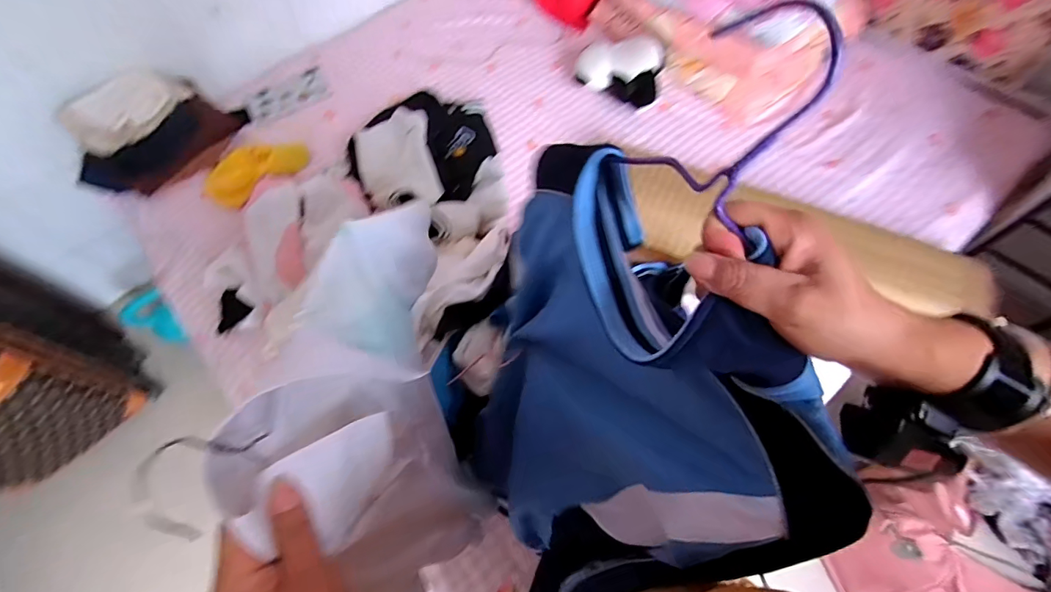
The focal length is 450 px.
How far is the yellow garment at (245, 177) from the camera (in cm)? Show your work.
Opposite edges: (211, 200), (302, 143)
True span ≈ 28.8 cm
Apparent span = sqrt((302 - 211)^2 + (200 - 143)^2) = 107 px
Distance = focal length * true span / apparent span = 450 * 28.8 / 107 = 121.1 cm
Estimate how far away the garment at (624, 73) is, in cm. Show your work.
Opposite edges: (574, 66), (664, 66)
True span ≈ 25.9 cm
Apparent span = 664 - 574 = 90 px
Distance = focal length * true span / apparent span = 450 * 25.9 / 90 = 129.5 cm
